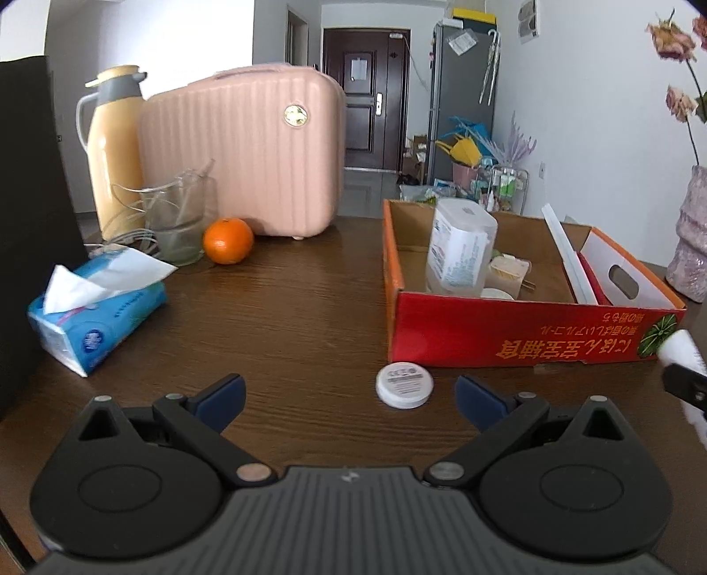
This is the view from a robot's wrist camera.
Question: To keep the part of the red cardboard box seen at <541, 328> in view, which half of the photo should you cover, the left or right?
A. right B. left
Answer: B. left

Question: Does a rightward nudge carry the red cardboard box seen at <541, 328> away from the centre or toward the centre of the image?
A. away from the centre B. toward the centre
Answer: A. away from the centre

